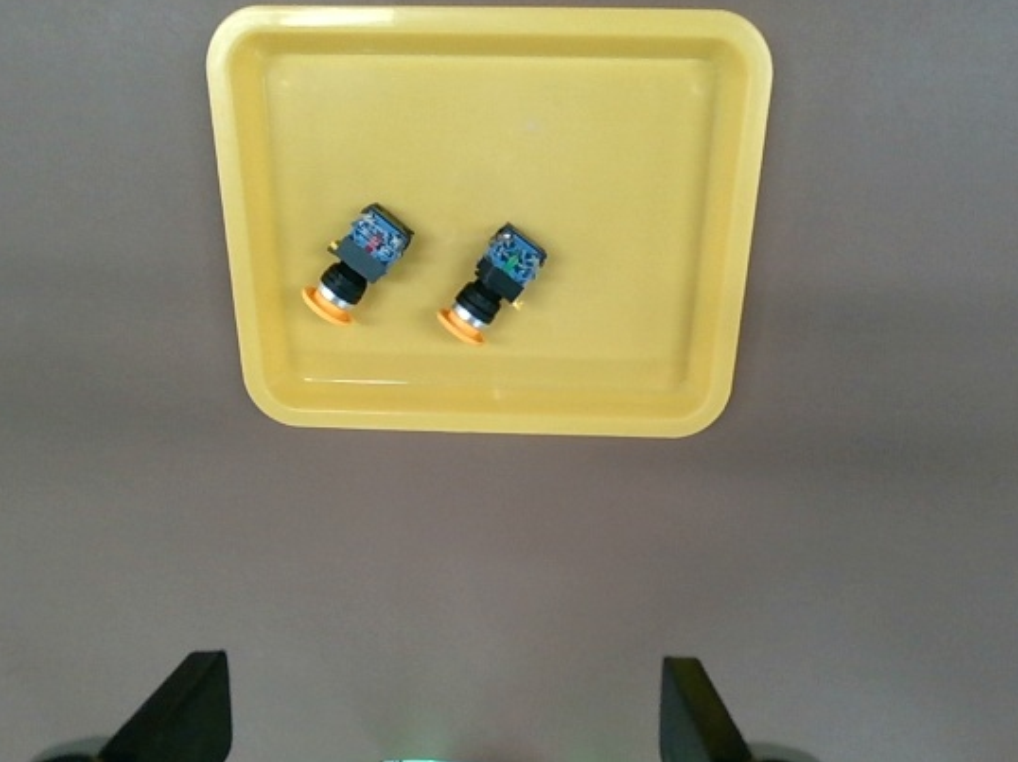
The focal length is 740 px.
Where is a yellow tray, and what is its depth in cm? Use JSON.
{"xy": [632, 176], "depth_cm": 47.3}
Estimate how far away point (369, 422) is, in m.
0.516
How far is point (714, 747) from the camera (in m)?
0.115
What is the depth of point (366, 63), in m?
0.454
